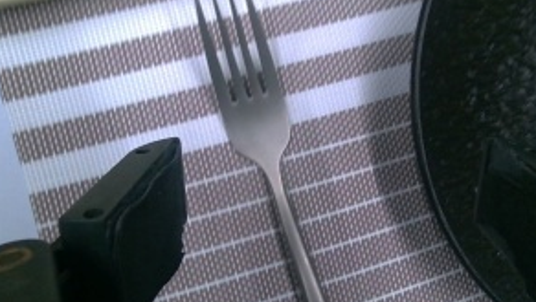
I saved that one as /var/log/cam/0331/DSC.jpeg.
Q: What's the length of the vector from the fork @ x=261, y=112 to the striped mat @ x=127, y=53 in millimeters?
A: 53 mm
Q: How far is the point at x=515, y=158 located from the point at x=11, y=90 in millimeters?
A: 158 mm
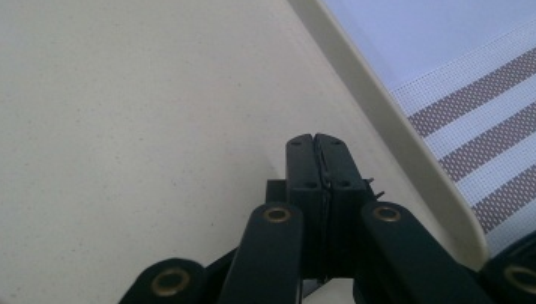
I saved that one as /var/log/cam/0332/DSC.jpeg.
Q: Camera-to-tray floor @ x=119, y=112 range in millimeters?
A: 134 mm
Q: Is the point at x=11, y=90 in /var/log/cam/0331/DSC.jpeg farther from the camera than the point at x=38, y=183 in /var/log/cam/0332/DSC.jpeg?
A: yep
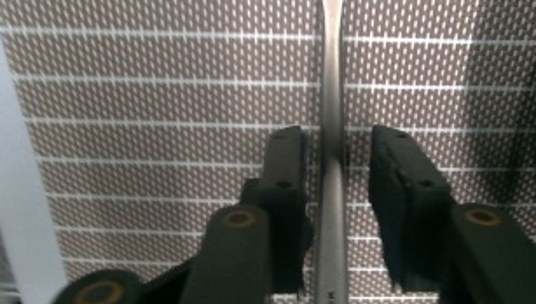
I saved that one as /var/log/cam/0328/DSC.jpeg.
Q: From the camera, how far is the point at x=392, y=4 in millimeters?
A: 94 mm
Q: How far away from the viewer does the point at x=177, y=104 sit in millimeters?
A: 111 mm
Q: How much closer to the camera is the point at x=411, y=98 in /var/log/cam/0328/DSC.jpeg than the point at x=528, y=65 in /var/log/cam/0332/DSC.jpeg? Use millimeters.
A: 54 mm
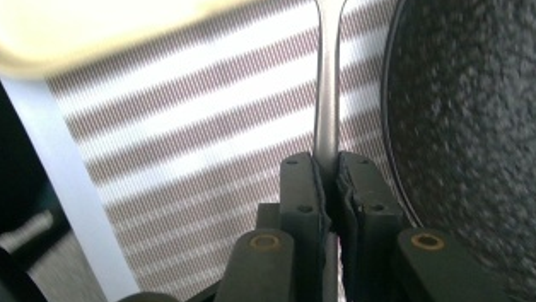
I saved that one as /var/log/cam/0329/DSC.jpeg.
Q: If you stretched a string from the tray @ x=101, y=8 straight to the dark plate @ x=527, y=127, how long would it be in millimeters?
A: 204 mm
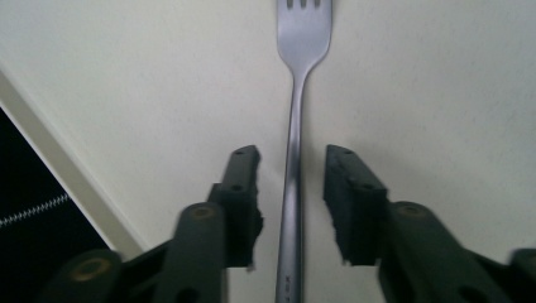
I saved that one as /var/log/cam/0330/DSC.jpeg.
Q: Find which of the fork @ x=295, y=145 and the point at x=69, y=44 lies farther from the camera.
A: the point at x=69, y=44
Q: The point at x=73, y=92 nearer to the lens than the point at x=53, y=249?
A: yep
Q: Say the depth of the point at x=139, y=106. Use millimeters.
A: 152 mm
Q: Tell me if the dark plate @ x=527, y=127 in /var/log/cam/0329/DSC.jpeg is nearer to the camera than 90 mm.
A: nope
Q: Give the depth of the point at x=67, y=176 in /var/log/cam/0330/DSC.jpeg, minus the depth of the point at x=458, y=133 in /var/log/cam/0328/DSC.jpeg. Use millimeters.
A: 54 mm
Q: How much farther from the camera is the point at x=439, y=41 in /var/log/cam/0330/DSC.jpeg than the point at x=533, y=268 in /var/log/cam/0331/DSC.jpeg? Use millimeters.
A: 31 mm
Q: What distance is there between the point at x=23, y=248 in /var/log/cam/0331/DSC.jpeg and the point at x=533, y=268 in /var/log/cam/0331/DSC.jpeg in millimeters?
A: 93 mm
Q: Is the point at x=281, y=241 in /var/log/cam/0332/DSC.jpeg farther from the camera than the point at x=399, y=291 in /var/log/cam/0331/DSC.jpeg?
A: nope
